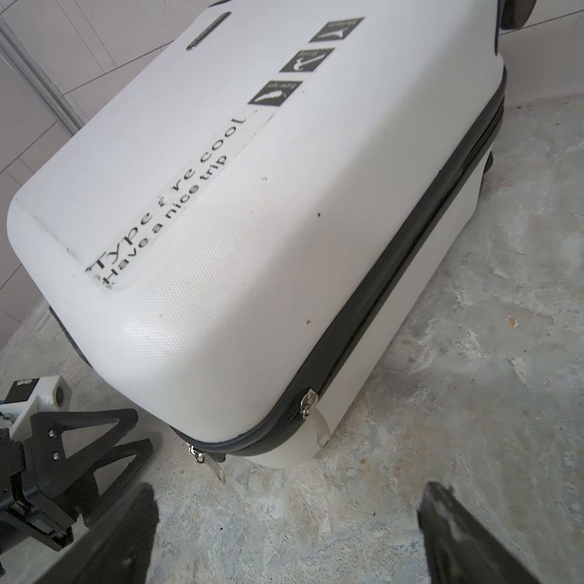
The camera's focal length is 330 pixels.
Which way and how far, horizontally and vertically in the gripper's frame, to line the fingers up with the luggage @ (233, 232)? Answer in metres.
Left 0.019 m, up 0.051 m.
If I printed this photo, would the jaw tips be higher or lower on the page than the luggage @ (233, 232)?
Lower.
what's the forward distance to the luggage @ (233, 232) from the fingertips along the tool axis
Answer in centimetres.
8.9 cm.
